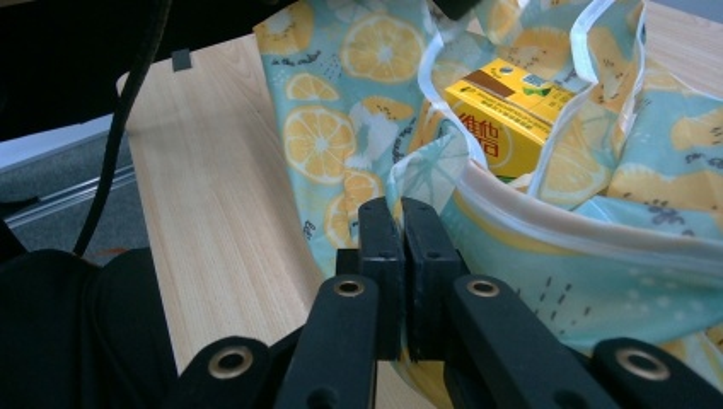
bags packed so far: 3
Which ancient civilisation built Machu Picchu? The Inca
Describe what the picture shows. A black gripper holds the edge of an open, lemon-patterned bag with a yellow carton inside, over a pale wooden surface.
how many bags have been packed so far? 3 bags
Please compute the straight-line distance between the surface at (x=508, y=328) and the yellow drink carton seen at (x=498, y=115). Around 11.3 cm.
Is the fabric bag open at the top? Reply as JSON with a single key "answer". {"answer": "yes"}
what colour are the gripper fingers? The gripper fingers are black.
